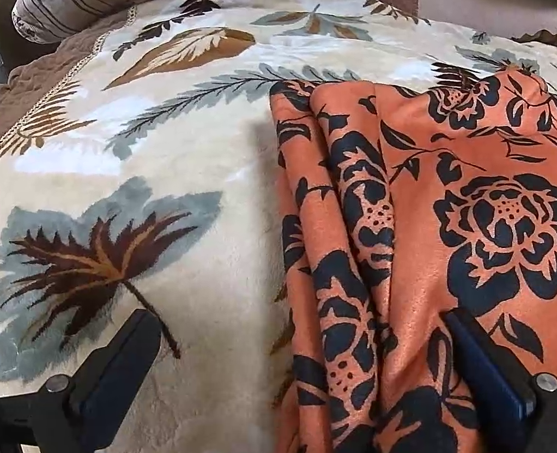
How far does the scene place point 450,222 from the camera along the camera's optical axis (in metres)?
0.11

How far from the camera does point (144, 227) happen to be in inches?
6.50

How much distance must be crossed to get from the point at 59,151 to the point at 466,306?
0.28 m

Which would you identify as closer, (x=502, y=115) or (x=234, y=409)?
(x=234, y=409)

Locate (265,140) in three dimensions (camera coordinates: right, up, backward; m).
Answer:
(-0.009, 0.055, -0.212)

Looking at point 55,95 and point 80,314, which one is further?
point 55,95

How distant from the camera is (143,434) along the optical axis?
10.0 centimetres

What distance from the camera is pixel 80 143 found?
0.752 feet

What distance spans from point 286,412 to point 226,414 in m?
0.02

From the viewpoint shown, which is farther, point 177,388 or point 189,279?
point 189,279

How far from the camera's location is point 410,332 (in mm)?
86

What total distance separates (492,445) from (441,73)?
0.34m

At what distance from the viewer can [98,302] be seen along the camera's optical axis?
13.4cm

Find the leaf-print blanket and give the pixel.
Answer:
(91,180)

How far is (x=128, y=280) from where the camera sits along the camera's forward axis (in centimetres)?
14.2

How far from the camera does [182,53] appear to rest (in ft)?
1.04

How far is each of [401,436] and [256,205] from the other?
13.1 centimetres

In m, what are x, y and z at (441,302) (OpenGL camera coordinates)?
(0.050, -0.024, -0.092)
